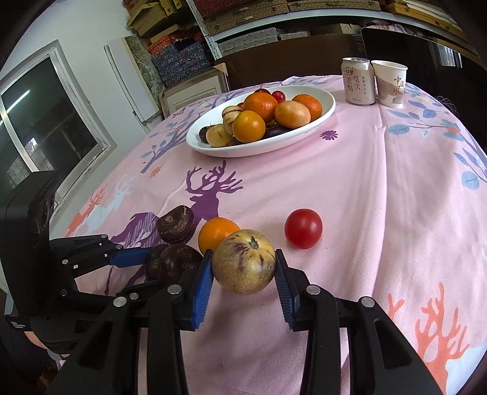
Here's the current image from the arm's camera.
Give your best guess for how wide the pale yellow pepino melon at (243, 261) is. -> 3.6 centimetres wide.
